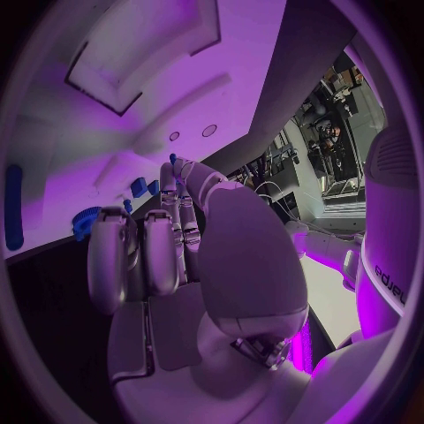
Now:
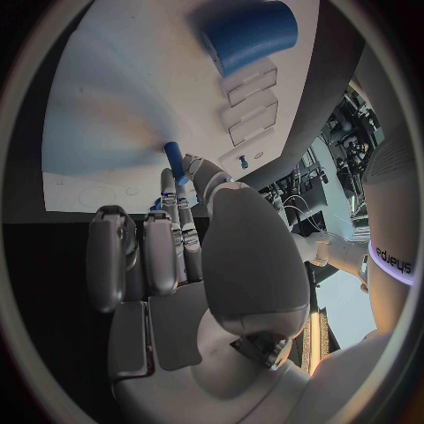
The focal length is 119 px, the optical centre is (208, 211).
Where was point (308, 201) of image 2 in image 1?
[281, 184]
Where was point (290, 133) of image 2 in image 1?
[263, 98]
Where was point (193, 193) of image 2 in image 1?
[123, 198]
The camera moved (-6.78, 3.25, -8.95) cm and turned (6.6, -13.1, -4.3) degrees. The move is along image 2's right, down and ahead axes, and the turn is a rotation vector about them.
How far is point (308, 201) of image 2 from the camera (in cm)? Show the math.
In image 1: (281, 184)
Lens distortion: too large to triangulate
Estimated depth ≈ 116.0 cm
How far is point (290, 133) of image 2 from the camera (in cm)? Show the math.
In image 1: (263, 98)
Lens distortion: too large to triangulate
Estimated depth ≈ 21.4 cm
